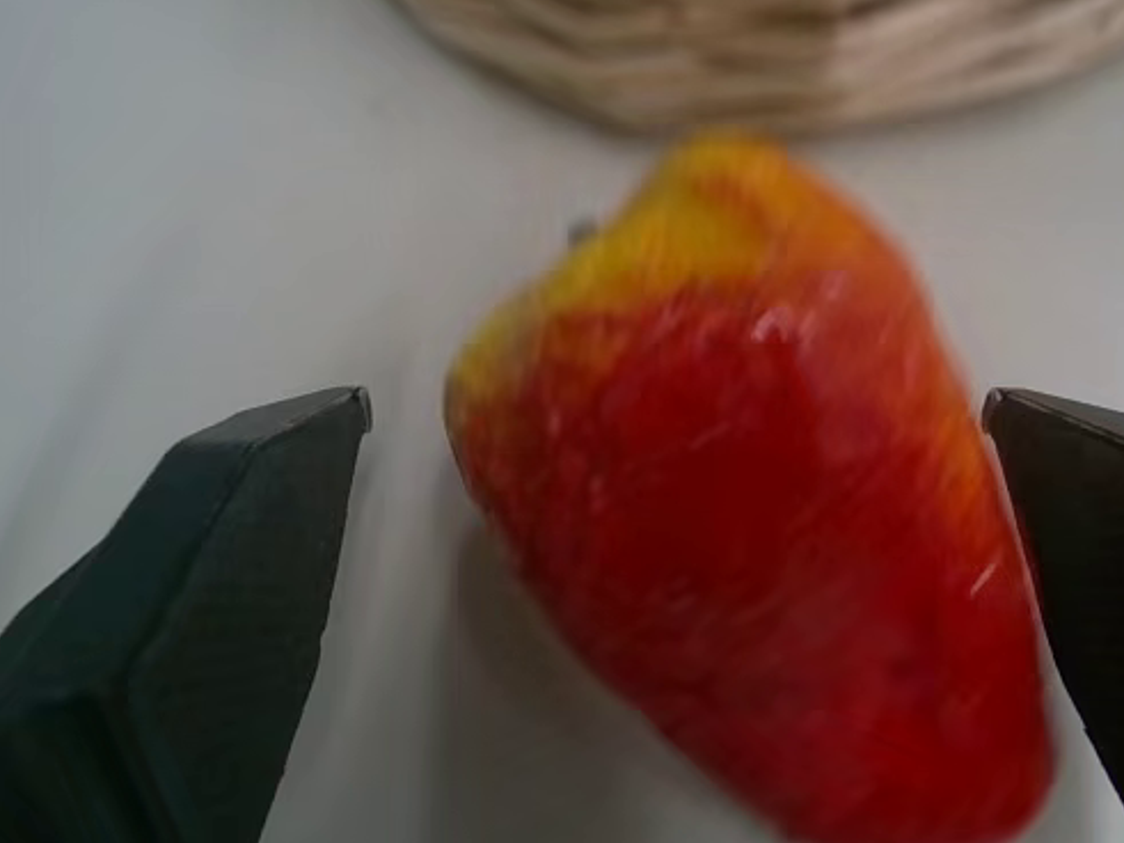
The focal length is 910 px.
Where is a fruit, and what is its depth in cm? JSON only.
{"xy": [779, 544], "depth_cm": 7.3}
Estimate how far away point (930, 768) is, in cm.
8.1
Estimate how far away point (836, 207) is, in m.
0.086
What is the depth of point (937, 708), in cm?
8.1
